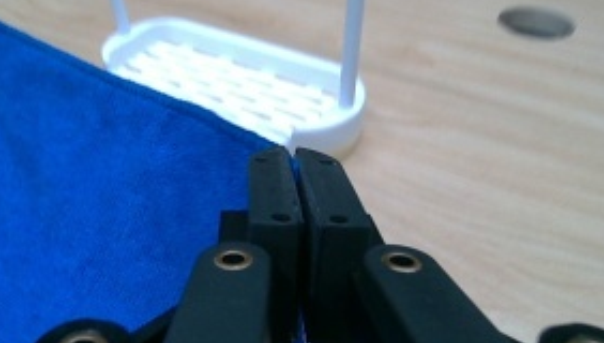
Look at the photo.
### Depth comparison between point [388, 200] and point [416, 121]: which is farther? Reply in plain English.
Point [416, 121].

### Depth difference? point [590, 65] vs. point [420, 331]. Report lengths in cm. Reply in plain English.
Approximately 25 cm.

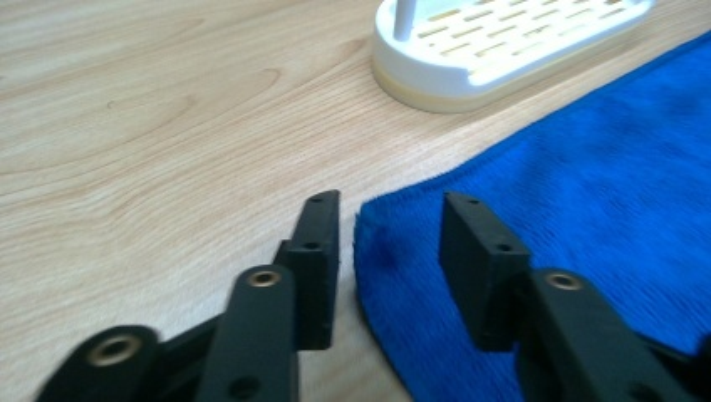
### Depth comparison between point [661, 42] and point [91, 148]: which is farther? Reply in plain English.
Point [661, 42].

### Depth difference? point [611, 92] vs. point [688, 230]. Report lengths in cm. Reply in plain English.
Approximately 4 cm.

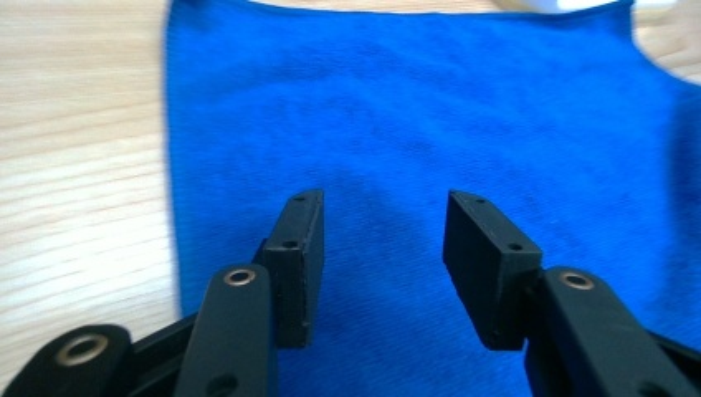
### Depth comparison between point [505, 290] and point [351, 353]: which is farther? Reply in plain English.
Point [351, 353].

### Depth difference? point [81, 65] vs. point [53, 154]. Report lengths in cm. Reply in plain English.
Approximately 2 cm.

